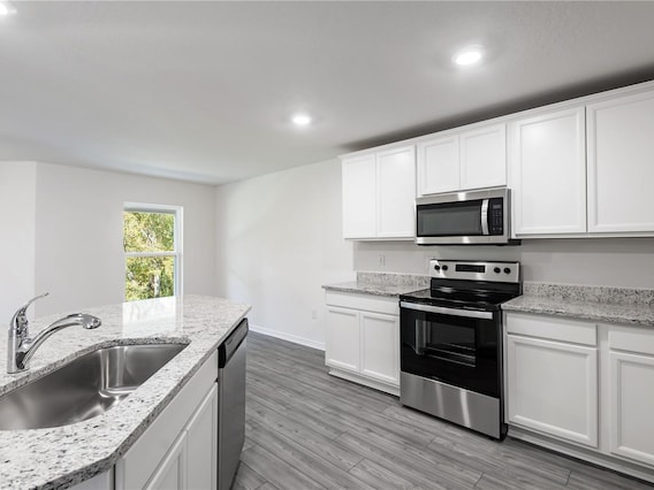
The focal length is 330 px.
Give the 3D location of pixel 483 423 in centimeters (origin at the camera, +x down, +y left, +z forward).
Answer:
(124, -108, 228)

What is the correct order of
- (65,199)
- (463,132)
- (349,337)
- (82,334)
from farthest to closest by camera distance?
(65,199), (349,337), (463,132), (82,334)

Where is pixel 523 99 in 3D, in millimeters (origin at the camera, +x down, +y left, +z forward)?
(-1052, -1418, 2375)

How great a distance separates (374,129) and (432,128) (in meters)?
0.52

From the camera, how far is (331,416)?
8.48 feet

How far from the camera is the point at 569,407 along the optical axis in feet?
6.66

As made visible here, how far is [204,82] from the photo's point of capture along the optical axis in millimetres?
2110

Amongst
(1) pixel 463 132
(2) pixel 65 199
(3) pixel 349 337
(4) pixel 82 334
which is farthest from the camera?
(2) pixel 65 199

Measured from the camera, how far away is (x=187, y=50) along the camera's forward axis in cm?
176

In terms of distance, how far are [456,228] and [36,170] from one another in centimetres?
478

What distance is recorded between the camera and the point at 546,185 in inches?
91.0

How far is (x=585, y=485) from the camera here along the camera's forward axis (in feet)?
6.01

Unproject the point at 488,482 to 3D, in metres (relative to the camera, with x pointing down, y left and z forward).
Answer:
(1.34, -0.91, 1.85)

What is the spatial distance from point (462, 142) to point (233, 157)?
253cm

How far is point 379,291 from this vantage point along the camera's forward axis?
297cm

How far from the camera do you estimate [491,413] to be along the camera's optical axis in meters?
2.25

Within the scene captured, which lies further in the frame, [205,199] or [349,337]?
[205,199]

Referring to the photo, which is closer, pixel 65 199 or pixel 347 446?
pixel 347 446

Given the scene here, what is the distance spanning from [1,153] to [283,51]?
12.6ft

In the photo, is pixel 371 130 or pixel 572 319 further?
pixel 371 130

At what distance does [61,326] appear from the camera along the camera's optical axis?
1167mm

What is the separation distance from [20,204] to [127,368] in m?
3.79

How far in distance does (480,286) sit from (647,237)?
3.64 ft
